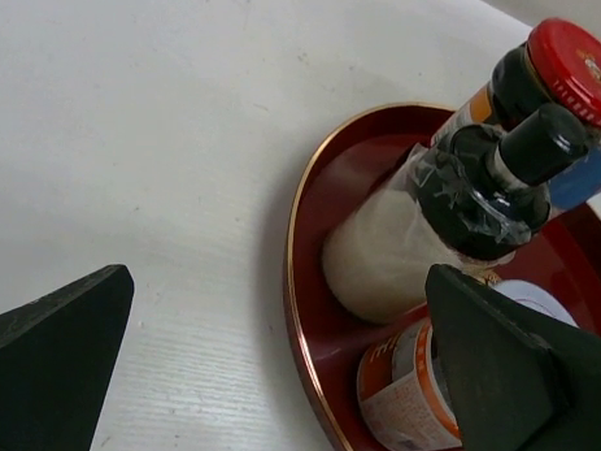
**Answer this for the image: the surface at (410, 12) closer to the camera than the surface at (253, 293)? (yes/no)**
no

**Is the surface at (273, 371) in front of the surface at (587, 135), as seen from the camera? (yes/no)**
no

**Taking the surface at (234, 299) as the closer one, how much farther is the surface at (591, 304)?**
12.6 cm

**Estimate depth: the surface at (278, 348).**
25.8 cm

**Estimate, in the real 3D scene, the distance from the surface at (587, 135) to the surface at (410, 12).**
32.7 cm

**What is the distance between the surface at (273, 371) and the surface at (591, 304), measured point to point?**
27.0 cm

